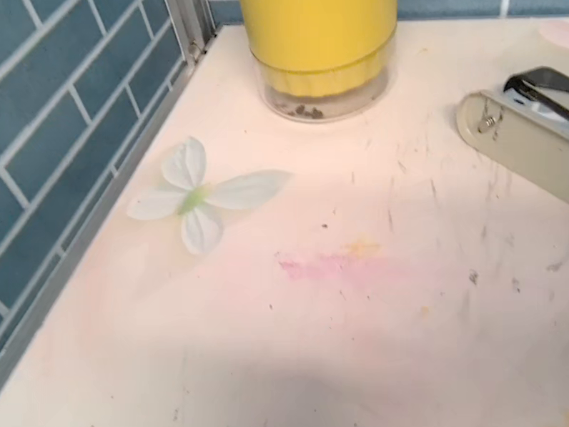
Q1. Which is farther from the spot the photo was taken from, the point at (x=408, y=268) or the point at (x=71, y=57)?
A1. the point at (x=71, y=57)

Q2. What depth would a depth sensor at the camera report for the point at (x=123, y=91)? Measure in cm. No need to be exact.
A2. 46 centimetres

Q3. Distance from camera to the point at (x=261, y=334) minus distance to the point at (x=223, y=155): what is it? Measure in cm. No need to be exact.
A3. -10 centimetres

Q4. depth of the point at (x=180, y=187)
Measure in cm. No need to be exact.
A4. 35 centimetres

